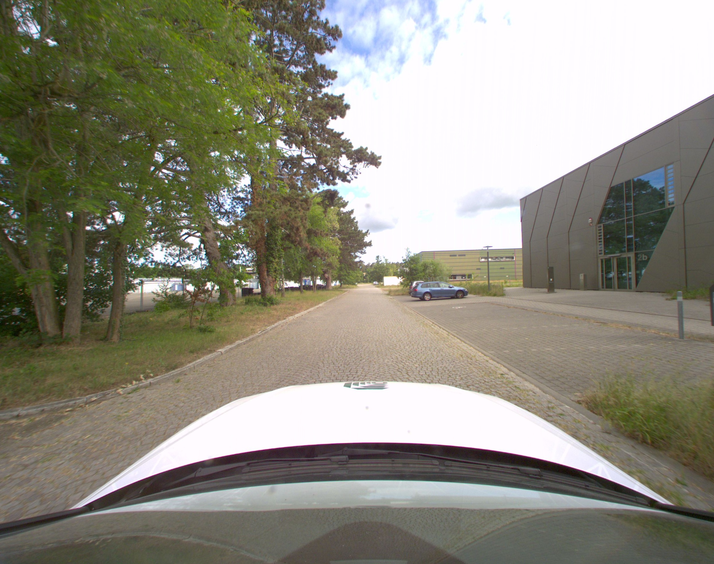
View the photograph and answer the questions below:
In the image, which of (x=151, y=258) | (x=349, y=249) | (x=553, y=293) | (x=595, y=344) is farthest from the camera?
(x=349, y=249)

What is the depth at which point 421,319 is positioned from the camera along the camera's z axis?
37.0ft

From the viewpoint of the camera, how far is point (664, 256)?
15694 millimetres

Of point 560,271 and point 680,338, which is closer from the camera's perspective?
point 680,338

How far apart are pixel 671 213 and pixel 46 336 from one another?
26.8 meters

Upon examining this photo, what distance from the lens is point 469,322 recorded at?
10.1 m

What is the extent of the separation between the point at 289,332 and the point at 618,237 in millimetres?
51317

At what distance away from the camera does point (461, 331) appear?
27.8 ft

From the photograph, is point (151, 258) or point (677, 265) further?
point (677, 265)

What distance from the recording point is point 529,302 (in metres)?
15.1

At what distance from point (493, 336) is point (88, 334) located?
10.7m

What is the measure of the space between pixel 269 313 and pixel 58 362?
23.0ft

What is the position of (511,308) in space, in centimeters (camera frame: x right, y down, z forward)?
(758, 139, 1353)

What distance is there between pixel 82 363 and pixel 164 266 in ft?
52.7

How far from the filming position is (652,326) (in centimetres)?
738

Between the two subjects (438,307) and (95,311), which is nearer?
(95,311)

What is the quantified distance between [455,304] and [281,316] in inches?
419

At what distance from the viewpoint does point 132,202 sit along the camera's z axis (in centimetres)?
342

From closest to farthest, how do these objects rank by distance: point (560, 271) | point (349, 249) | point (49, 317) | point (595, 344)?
1. point (595, 344)
2. point (49, 317)
3. point (560, 271)
4. point (349, 249)

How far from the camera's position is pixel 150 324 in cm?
995

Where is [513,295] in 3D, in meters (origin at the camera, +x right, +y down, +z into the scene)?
(11.96, 1.16, 21.14)

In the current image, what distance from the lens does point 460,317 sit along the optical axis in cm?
1147

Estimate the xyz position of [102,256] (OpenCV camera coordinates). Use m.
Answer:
(-7.46, -0.68, 7.66)
